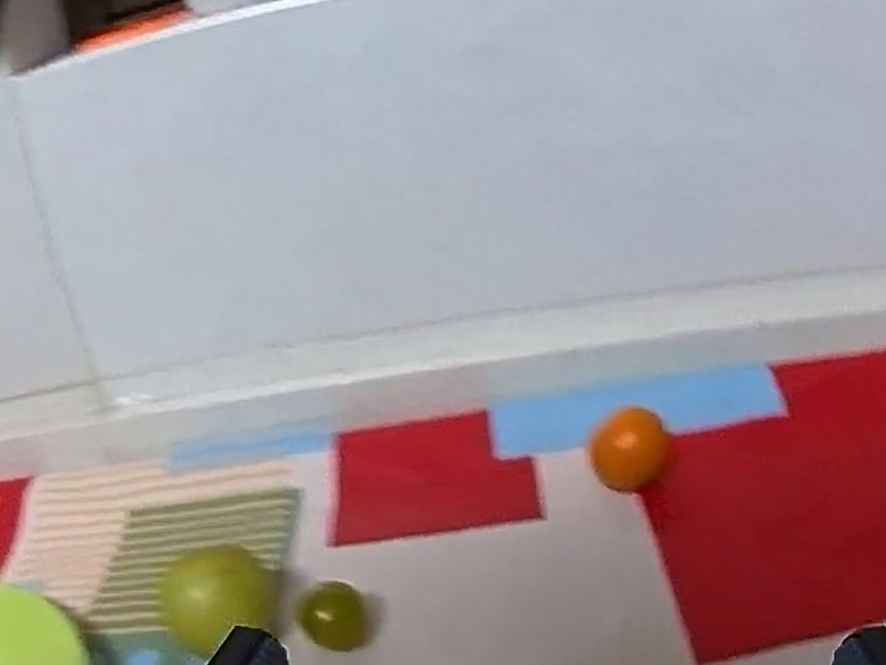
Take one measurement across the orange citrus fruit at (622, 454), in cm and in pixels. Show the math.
Actual span ≈ 4.0 cm
Edges: (596, 472), (664, 426)
Span in the image = √((664 − 596)² + (472 − 426)²) = 82 px
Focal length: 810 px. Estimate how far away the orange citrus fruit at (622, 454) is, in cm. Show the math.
Depth = focal length × actual span ÷ span in the image = 810 × 4.0 ÷ 82 = 39.5 cm
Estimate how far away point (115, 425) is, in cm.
43.0
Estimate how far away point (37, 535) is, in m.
0.40
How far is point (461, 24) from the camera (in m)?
0.36
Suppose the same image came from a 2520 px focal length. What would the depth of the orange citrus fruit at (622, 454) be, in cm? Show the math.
Depth = focal length × actual span ÷ span in the image = 2520 × 4.0 ÷ 82 = 122.9 cm
